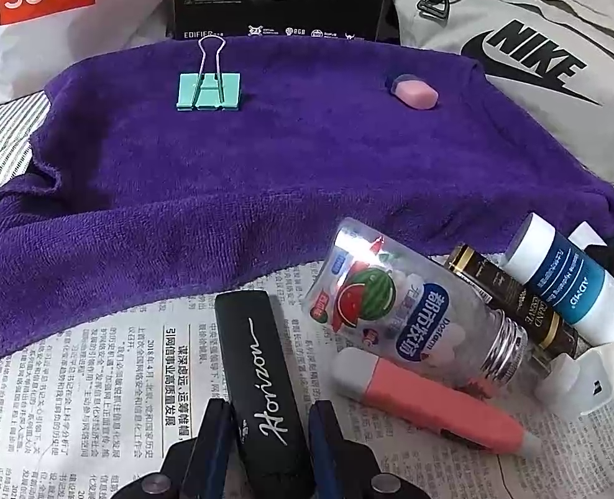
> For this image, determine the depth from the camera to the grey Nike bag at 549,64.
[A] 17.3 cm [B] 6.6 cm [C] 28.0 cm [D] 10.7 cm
[C] 28.0 cm
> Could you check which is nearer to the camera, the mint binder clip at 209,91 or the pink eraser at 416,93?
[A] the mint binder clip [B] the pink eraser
[A] the mint binder clip
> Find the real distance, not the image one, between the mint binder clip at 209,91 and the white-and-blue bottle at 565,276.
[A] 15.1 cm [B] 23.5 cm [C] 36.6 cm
[B] 23.5 cm
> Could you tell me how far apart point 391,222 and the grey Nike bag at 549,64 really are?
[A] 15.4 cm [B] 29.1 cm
[B] 29.1 cm
